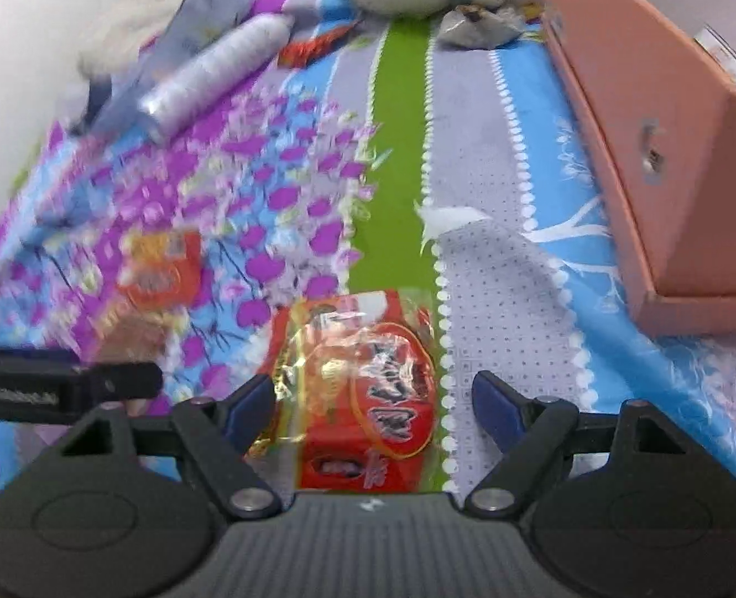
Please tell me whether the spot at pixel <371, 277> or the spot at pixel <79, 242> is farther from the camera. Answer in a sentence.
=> The farther one is the spot at pixel <79, 242>.
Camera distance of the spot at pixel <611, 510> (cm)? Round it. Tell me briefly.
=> Estimated at 5 centimetres.
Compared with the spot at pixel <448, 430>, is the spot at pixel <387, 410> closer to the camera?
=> Yes
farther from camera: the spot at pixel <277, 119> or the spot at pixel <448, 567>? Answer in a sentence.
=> I'd go with the spot at pixel <277, 119>.
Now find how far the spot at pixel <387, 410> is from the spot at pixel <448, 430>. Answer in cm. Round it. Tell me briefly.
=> roughly 4 centimetres
